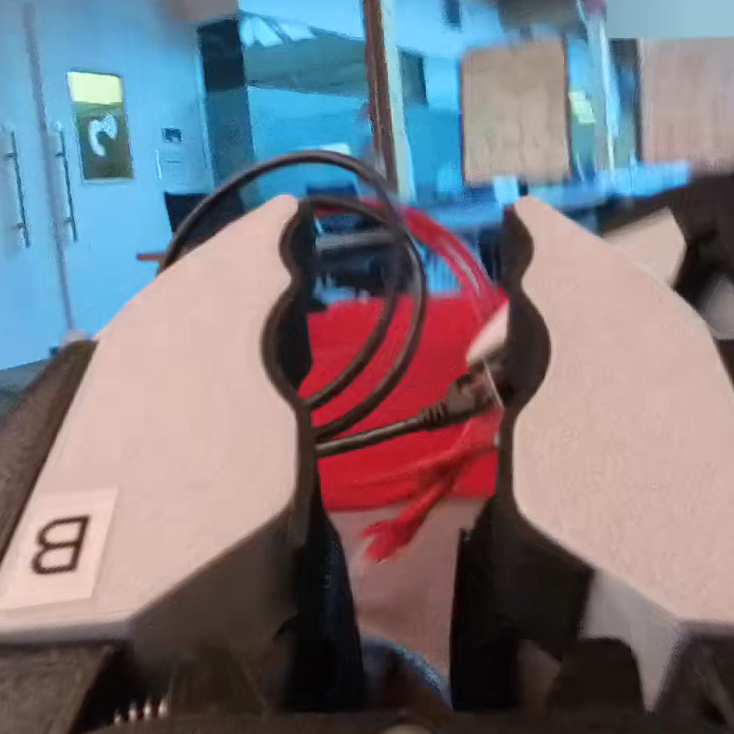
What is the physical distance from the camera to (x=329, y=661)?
0.246 m

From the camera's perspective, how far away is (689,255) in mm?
256

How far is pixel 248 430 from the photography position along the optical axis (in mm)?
83

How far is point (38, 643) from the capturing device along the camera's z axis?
6.7 centimetres

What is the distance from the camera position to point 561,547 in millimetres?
70

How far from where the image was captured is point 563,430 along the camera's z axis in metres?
0.081

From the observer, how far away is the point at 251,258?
0.353 ft

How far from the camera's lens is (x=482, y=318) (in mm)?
349

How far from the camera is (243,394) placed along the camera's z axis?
87 mm
